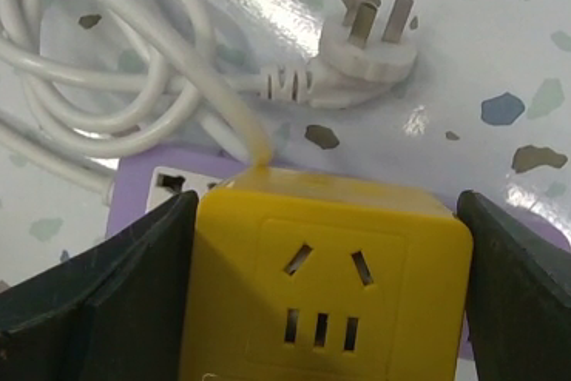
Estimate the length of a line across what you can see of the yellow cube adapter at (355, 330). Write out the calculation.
Real size ~ 5.4 cm
Edges: (188, 308), (457, 344)
Apparent size = sqrt((457 - 188)**2 + (344 - 308)**2) = 271 px
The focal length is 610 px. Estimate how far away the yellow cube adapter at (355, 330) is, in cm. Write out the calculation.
Depth = focal length * real size / apparent size = 610 * 5.4 / 271 = 12.2 cm
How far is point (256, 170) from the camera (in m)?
0.178
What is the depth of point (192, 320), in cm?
12.1
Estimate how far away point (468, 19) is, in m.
0.228
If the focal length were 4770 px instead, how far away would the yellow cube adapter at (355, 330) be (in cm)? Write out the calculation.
Depth = focal length * real size / apparent size = 4770 * 5.4 / 271 = 95.0 cm
